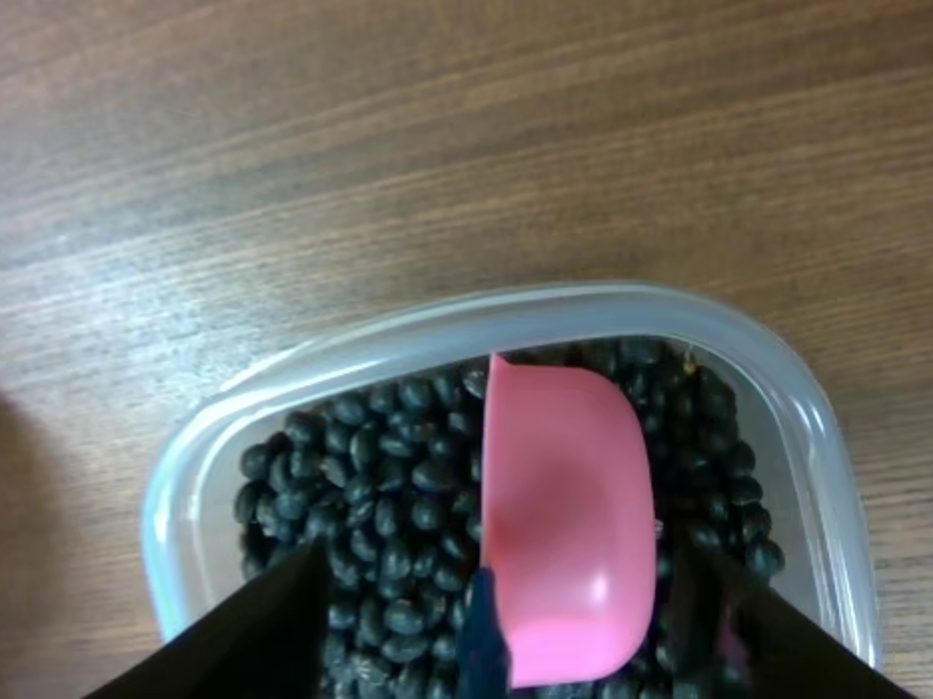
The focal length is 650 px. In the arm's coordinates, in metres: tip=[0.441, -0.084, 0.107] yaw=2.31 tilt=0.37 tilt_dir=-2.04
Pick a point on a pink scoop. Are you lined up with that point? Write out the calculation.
Pink scoop: at (568, 508)
Spot straight below the gripper: (531, 510)
Error right in the picture ~ 0.007 m
Error up in the picture ~ -0.001 m
Picture right, in the arm's axes = (cos(yaw), sin(yaw)) = (cos(2.31), sin(2.31)) = (-0.674, 0.739)
Picture up, in the arm's axes = (-sin(yaw), cos(yaw)) = (-0.739, -0.674)
Move = error right * picture right + error up * picture up = 0.007 * (-0.674, 0.739) + (-0.001) * (-0.739, -0.674) = (-0.004, 0.006) m
Target = tip + move = (0.441, -0.084) + (-0.004, 0.006) = (0.437, -0.078) m
Distance to move = sqrt((-0.004)**2 + 0.006**2) = 0.007 m
Lined up (within 0.02 m)? 0.007 < 0.02, so yes
